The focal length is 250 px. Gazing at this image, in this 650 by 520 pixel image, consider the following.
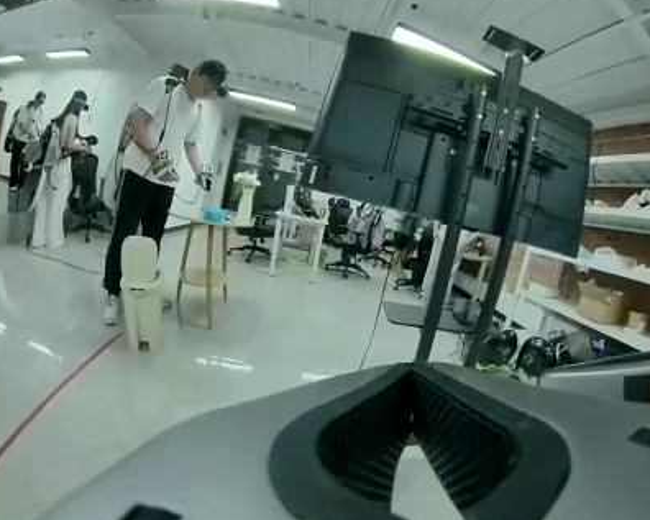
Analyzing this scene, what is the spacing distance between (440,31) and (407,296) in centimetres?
311.0

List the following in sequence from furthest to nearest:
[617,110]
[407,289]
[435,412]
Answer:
[407,289], [617,110], [435,412]

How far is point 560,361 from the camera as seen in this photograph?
3.878 feet

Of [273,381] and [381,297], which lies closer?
[273,381]

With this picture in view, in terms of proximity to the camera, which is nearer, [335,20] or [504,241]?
[504,241]

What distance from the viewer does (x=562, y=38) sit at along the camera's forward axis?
97.5 centimetres

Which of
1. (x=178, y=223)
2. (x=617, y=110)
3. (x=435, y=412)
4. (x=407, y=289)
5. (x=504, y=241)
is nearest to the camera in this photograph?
(x=435, y=412)

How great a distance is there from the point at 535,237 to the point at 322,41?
2.908 metres

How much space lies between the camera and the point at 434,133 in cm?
76.1

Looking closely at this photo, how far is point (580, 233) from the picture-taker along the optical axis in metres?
0.697

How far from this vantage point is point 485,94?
0.605 metres

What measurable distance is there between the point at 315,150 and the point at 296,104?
4056mm

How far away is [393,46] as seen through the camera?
0.783 metres

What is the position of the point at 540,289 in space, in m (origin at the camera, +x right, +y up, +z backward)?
(1.929, -0.313, -1.702)

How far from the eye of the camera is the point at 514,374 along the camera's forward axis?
1370mm

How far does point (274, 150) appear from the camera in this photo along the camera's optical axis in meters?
4.741

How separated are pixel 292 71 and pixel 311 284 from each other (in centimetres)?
333.8

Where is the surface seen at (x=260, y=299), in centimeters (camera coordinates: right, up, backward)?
(-60.2, -36.0, -237.2)

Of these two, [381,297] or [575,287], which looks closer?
[575,287]

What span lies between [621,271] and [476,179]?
56.24 inches

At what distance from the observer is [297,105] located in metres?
4.302

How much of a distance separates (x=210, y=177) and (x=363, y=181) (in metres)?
1.381

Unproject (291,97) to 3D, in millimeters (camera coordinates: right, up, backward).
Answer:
(-769, 2950, -4215)
